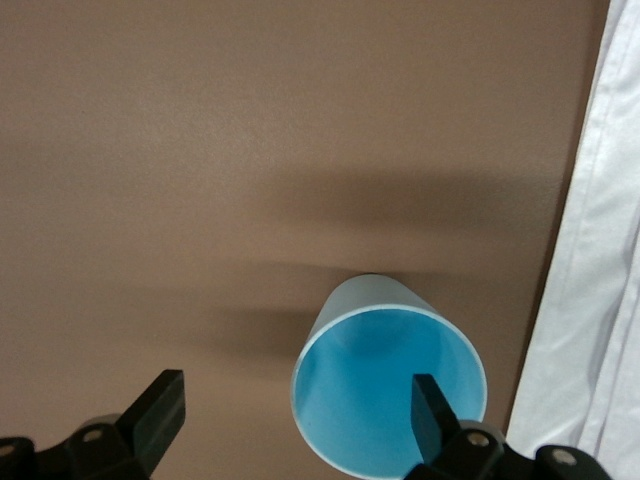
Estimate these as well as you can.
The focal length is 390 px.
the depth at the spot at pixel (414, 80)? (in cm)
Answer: Depth: 20.8 cm.
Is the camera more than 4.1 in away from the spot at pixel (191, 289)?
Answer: yes
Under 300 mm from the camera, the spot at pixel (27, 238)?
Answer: yes
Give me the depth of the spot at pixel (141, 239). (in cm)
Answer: I'd say 22.8 cm.
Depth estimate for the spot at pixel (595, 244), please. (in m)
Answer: Somewhere near 0.217 m.
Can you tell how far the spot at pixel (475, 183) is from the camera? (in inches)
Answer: I'd estimate 8.5 in.
